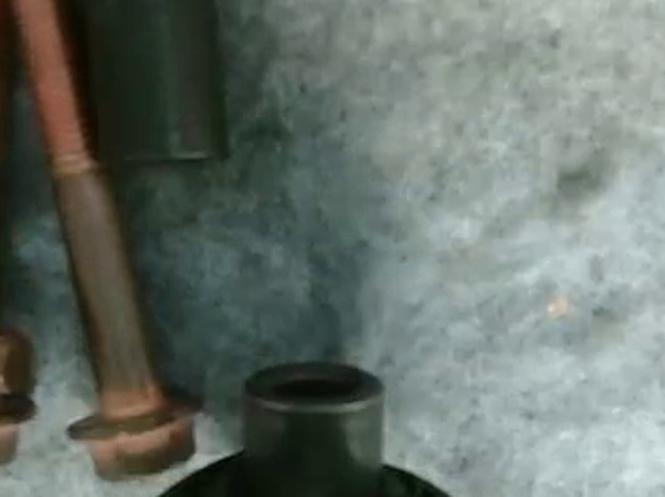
### Note to self: check how much farther the spot at x=155, y=305 is from the camera than the black cylindrical sleeve at x=311, y=420.
0.033 meters.

### If I'm looking through this camera, how far away is the spot at x=323, y=142?
0.134 meters.

### Determine the distance from the spot at x=451, y=224 to the black cylindrical sleeve at x=311, y=420.
0.044 meters.

### depth from camera for the spot at x=36, y=426
0.140 meters.

### What's the distance to the spot at x=89, y=159 from the camera position?
0.126 meters.

